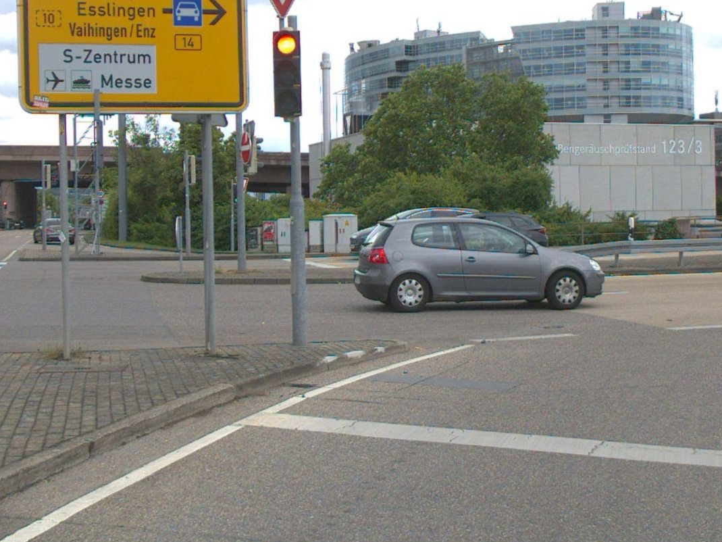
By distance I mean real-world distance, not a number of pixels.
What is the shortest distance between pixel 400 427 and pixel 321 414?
76 centimetres

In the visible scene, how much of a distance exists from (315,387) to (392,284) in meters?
7.76

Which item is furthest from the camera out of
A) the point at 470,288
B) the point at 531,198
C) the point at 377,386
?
the point at 531,198

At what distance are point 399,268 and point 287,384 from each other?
25.0 feet

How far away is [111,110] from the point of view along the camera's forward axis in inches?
427

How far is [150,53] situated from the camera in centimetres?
1090

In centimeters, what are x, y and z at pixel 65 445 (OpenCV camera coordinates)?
(-178, 100, 664)

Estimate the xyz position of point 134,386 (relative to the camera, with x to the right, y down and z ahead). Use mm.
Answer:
(-1837, 895, 8923)

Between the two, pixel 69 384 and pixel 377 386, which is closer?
pixel 69 384

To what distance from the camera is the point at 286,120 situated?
11722mm

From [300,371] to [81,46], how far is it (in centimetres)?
379

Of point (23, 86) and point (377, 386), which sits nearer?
point (377, 386)

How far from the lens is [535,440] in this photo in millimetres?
7470

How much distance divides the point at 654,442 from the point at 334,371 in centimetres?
398

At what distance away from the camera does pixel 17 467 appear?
610cm

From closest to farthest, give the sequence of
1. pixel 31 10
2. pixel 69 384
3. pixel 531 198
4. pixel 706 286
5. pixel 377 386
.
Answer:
pixel 69 384, pixel 377 386, pixel 31 10, pixel 706 286, pixel 531 198

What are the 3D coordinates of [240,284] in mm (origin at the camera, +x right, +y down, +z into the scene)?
(-2683, 287, 24202)

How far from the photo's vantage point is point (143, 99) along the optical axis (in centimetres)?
1087

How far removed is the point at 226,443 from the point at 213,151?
51274 millimetres

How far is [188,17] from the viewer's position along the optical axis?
10963mm

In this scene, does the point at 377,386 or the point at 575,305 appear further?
the point at 575,305

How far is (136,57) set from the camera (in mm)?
10870

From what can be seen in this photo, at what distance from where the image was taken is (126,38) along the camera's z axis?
10.8m
